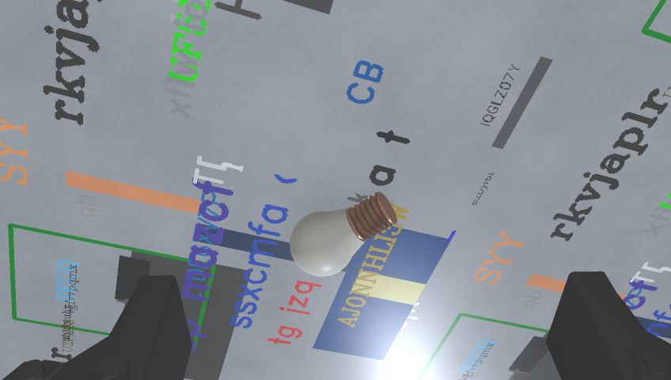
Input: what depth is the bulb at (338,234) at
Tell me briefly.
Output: It's roughly 7.5 in from the lens.
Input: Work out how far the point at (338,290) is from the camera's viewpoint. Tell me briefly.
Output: I'd say 9.3 in.
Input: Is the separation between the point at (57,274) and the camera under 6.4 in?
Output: No
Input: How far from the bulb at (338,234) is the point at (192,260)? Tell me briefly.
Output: About 2.7 in apart.
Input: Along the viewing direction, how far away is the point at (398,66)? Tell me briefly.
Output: About 6.9 in.
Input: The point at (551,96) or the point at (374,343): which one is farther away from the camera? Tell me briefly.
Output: That's the point at (374,343).
